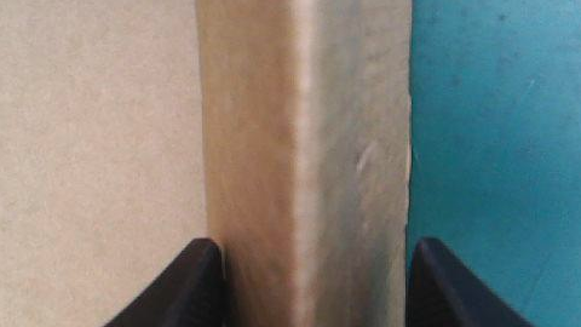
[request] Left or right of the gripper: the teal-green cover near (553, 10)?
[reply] Right
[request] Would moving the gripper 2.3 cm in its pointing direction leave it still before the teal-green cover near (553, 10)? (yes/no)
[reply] Yes
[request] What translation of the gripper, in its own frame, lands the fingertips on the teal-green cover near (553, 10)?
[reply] Right by 6.1 cm; up by 4.7 cm; forward by 5.0 cm
